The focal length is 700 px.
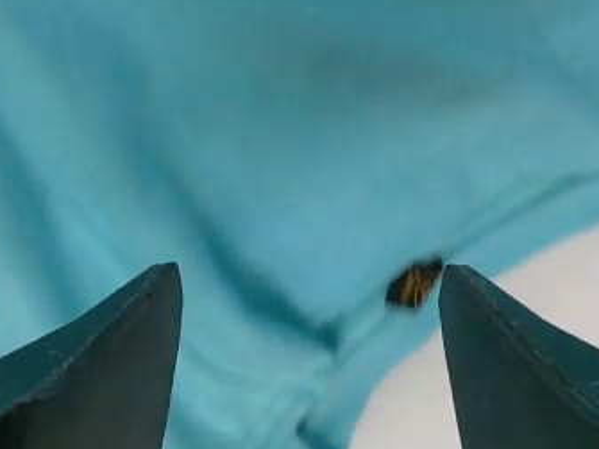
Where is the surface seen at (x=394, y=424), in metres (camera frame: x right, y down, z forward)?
(0.035, 0.073, 0.254)

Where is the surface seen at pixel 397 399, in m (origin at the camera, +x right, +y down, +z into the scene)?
(0.035, 0.063, 0.249)

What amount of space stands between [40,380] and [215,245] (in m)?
0.124

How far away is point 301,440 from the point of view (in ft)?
0.791

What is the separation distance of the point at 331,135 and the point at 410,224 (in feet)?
0.131

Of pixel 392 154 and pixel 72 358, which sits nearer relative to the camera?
pixel 72 358

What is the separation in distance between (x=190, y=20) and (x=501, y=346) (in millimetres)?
111

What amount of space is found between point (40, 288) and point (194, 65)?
0.249ft

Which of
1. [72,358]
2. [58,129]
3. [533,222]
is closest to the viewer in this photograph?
[72,358]

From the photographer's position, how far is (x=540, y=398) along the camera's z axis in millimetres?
86

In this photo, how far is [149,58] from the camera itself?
173 millimetres

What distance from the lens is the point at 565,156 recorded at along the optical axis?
215mm

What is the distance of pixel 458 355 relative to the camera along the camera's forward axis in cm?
12.6

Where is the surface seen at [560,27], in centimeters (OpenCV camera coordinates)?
(7.3, -5.5, 19.5)

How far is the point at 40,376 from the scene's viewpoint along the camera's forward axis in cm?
8.0

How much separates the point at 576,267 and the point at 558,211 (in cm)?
2.6

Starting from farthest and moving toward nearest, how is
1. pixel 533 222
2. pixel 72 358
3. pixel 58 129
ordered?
pixel 533 222
pixel 58 129
pixel 72 358

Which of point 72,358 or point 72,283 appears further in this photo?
point 72,283

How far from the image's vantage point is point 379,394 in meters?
0.245

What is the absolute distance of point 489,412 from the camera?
108mm

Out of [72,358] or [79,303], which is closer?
[72,358]

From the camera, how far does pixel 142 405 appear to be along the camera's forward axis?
112 mm

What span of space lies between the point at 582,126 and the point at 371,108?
6.8 centimetres
